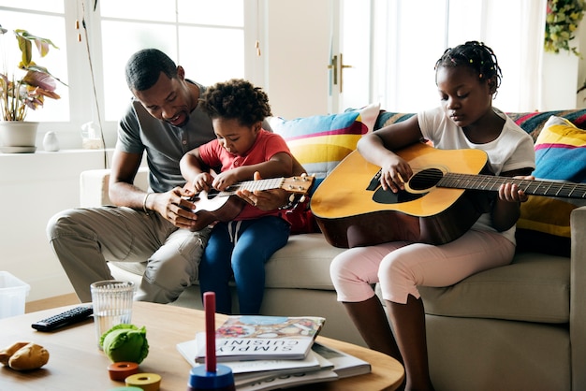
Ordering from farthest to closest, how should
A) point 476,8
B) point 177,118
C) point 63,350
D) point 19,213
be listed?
1. point 476,8
2. point 19,213
3. point 177,118
4. point 63,350

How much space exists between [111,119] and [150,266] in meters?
1.59

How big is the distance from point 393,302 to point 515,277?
12.3 inches

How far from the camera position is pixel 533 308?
1.51 m

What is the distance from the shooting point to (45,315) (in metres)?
1.36

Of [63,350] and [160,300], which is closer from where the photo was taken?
[63,350]

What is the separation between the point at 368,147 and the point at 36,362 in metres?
1.17

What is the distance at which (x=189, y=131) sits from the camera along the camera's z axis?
2111 mm

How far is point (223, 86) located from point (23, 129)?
1.29 metres

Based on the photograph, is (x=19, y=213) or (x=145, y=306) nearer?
(x=145, y=306)

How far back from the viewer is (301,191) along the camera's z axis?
5.27ft

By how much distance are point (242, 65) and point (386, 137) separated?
199cm

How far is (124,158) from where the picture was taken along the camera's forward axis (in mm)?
2182

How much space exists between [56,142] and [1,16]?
24.4 inches

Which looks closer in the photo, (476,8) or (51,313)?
(51,313)

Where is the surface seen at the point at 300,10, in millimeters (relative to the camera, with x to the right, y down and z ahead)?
(50, -1152, 3867)

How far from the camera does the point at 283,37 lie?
3814mm

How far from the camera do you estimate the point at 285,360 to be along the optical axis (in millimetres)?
986

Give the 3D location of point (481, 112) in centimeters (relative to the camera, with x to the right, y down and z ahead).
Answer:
(52, -23, 171)

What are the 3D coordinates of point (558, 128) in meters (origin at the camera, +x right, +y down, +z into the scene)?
(0.79, -0.20, 1.85)

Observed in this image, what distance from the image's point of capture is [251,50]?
375 centimetres

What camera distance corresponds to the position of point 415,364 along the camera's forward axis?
1.50 metres

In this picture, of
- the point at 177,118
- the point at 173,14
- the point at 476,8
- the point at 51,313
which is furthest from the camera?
the point at 476,8
